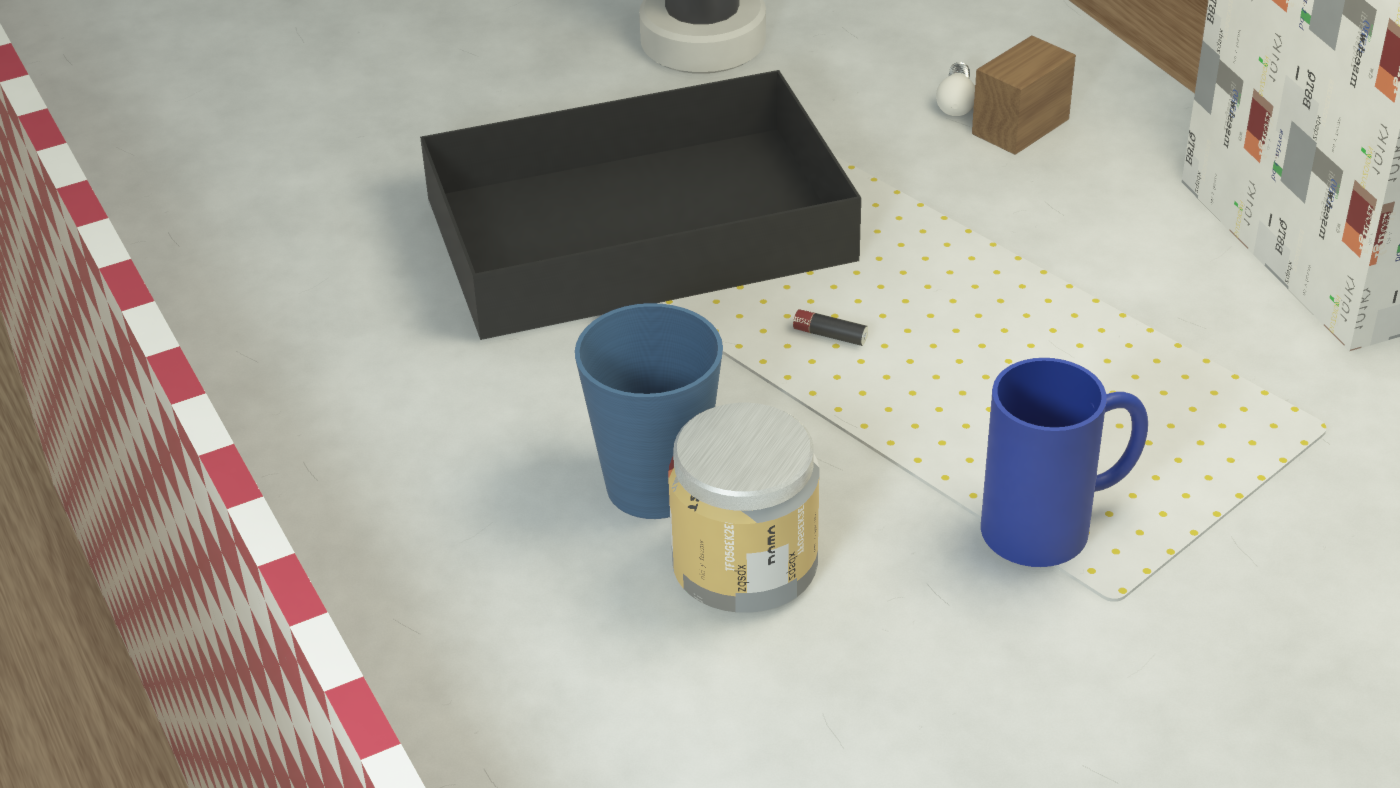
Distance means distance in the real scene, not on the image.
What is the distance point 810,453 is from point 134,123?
735 millimetres

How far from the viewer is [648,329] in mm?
1315

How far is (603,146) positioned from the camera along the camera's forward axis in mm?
1604

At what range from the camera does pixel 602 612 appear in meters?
1.262

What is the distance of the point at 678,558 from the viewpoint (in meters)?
1.257

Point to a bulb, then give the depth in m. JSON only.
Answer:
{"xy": [956, 91], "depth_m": 1.640}

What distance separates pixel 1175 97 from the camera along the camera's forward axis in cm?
167.5

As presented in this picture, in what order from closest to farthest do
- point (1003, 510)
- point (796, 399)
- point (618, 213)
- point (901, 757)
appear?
point (901, 757)
point (1003, 510)
point (796, 399)
point (618, 213)

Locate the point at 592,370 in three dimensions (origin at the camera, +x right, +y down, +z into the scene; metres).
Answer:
(-0.066, -0.014, 1.302)

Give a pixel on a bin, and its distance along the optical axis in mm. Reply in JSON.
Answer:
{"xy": [636, 196], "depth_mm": 1579}

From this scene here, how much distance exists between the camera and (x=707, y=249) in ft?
4.817

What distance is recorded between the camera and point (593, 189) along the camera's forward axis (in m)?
1.587

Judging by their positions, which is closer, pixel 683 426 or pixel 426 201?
pixel 683 426

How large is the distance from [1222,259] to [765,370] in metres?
0.350

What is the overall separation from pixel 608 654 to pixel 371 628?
0.144 meters

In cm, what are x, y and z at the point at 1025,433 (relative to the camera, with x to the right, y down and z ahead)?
(18.7, 2.3, 121.5)

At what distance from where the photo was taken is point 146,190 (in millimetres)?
1611

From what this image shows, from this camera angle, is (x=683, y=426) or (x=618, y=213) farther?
(x=618, y=213)

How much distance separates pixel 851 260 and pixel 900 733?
43.5 cm
